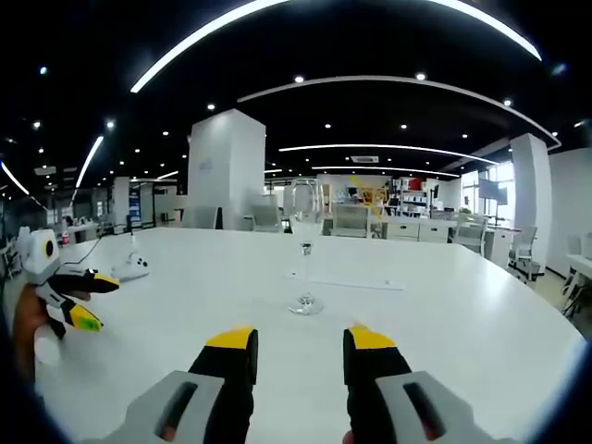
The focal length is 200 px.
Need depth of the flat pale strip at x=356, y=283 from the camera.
45 cm
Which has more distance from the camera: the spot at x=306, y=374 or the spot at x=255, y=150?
the spot at x=255, y=150
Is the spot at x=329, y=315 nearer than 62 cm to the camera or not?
yes
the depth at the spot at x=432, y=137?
334 cm
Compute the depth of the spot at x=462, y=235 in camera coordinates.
195 cm
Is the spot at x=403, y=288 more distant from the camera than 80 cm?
no
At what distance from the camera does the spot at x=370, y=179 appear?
505 cm
